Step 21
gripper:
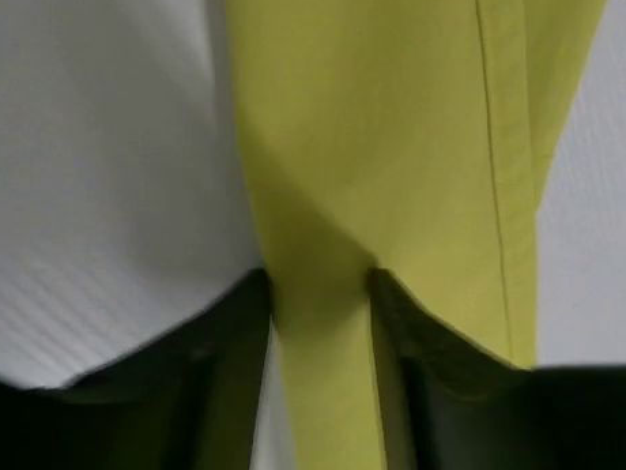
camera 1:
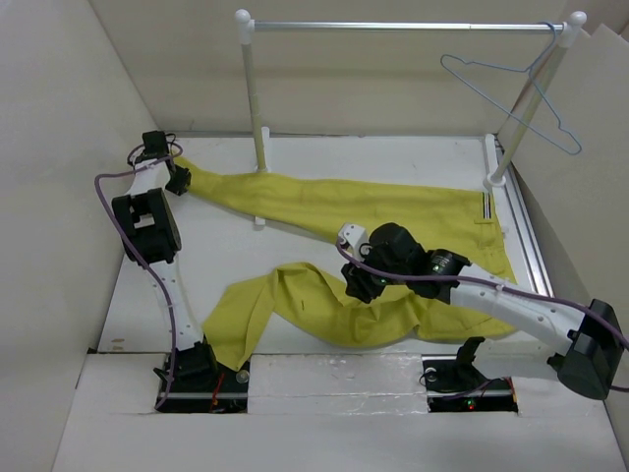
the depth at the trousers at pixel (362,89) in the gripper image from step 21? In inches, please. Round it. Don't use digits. Five inches.
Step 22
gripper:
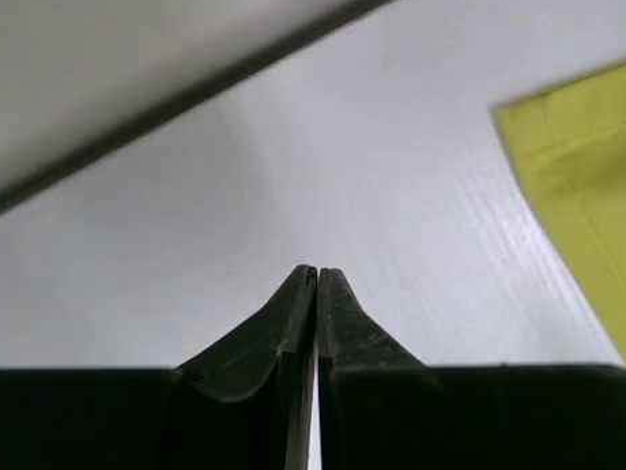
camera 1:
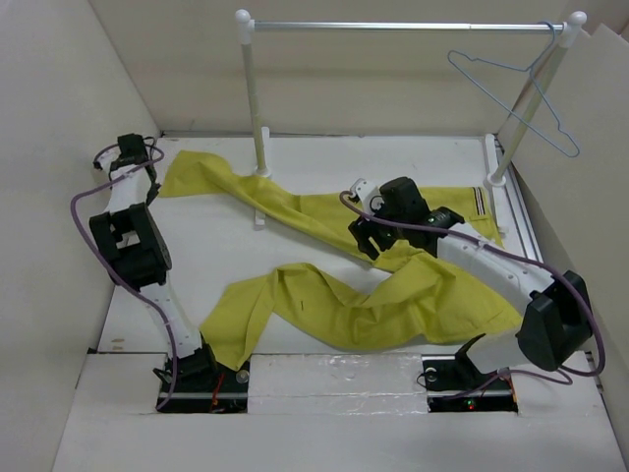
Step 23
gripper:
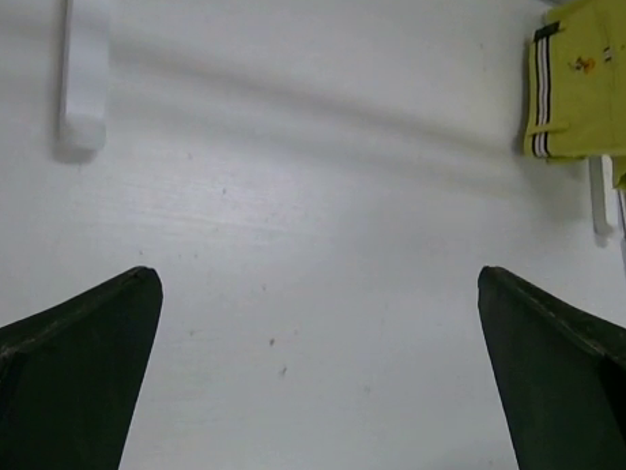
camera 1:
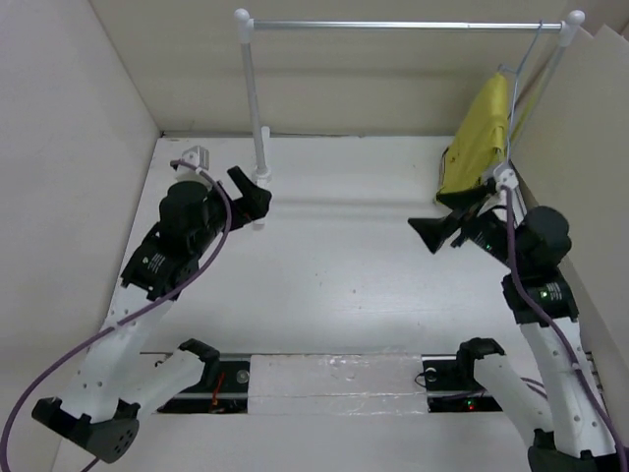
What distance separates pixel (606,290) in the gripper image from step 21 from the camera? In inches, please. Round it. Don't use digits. Eight inches.
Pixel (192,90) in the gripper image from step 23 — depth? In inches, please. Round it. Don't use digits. Nineteen inches.
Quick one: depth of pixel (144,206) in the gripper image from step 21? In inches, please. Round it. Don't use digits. Five inches.
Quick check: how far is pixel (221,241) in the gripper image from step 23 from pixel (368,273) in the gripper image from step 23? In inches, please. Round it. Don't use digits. Six inches.
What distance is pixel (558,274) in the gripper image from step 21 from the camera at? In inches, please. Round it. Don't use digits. Seven inches.
